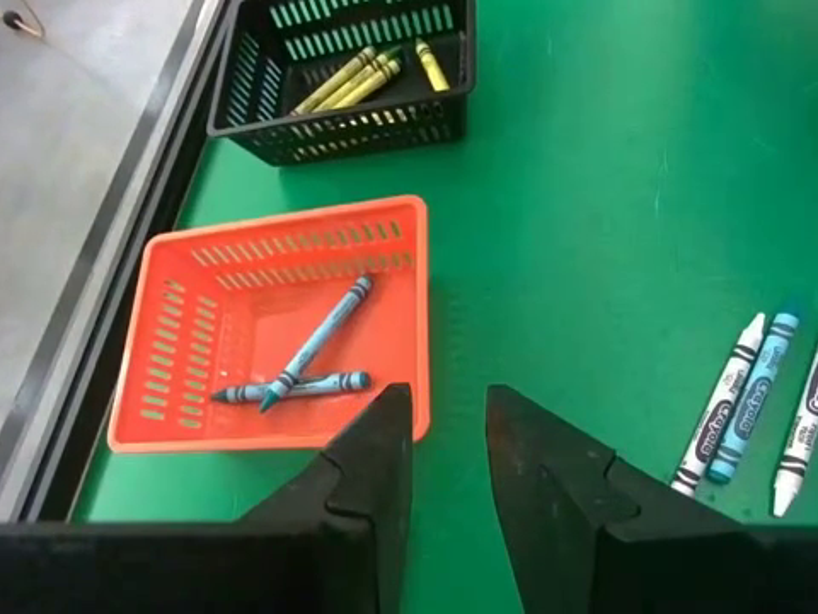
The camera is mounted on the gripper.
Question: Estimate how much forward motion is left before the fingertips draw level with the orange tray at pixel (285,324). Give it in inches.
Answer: 7.7 inches

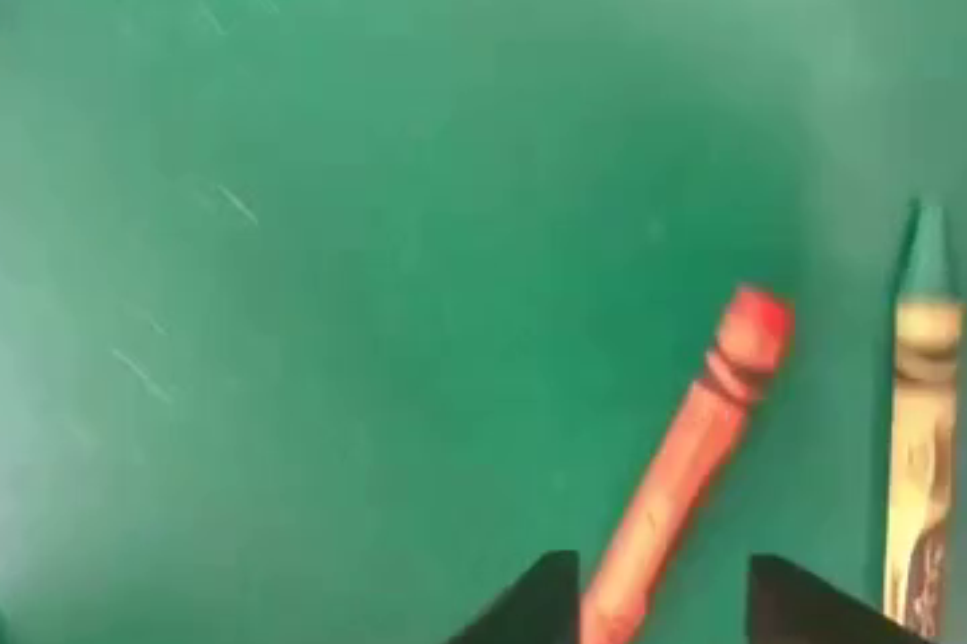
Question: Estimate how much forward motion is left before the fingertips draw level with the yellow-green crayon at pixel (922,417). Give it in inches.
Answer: 0.6 inches

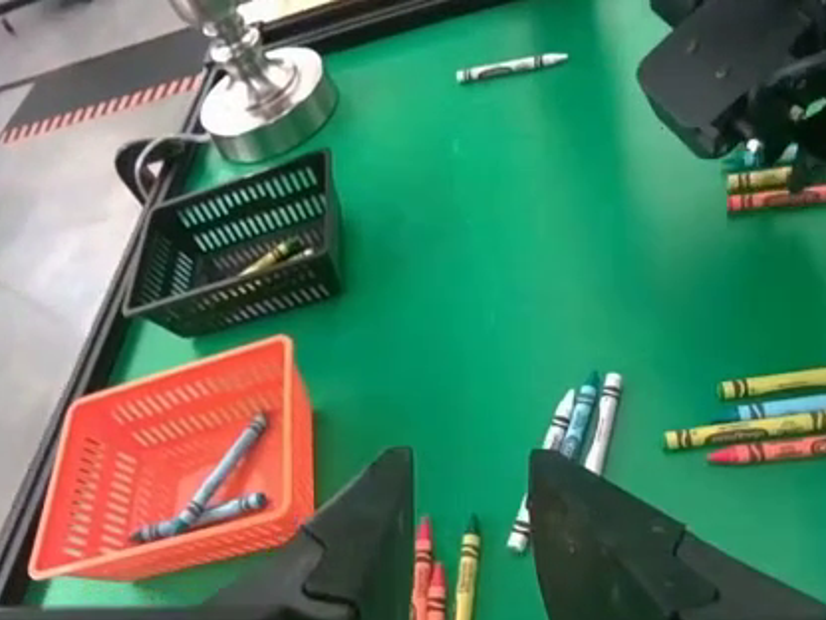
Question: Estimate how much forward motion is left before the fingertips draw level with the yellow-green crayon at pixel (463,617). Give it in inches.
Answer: 5.7 inches

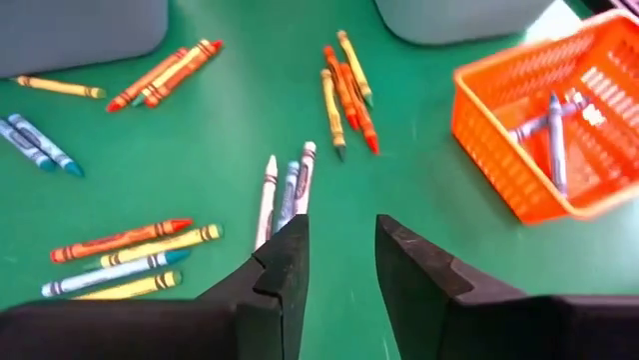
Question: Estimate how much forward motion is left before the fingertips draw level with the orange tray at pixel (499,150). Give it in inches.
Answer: 4.0 inches

